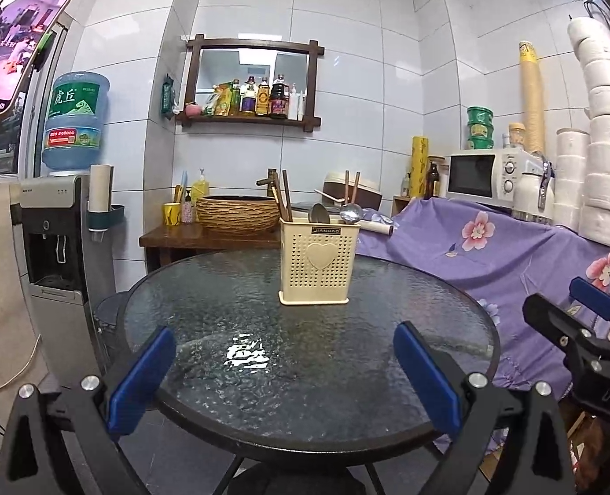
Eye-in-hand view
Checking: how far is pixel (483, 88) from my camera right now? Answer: Around 114.3 centimeters.
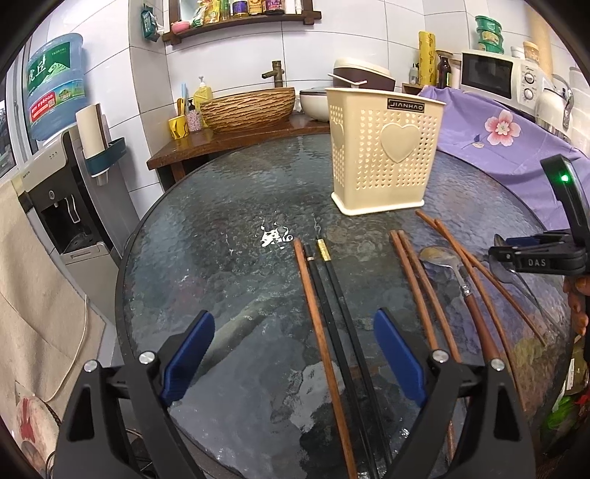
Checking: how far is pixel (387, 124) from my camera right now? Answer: Around 20.6 centimeters.
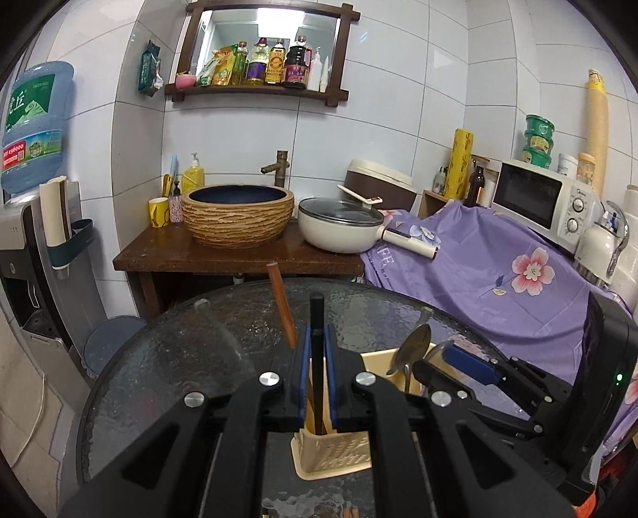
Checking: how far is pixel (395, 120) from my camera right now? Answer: Around 97.2 centimeters.
